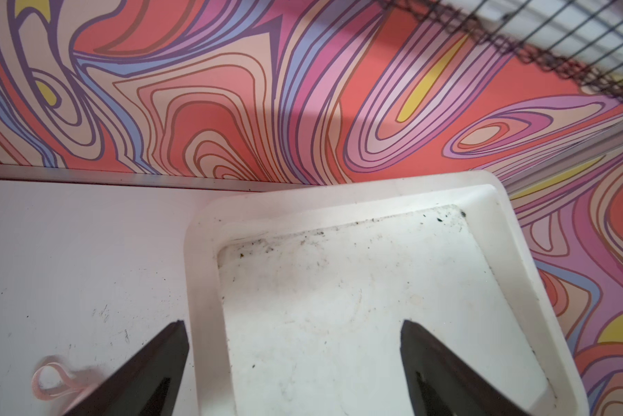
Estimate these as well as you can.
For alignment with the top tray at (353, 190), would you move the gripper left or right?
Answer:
Right.
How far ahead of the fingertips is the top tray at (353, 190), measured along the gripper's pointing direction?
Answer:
8.5 centimeters.
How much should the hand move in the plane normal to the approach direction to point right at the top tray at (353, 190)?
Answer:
Right 4.2 centimeters, up 2.3 centimeters.
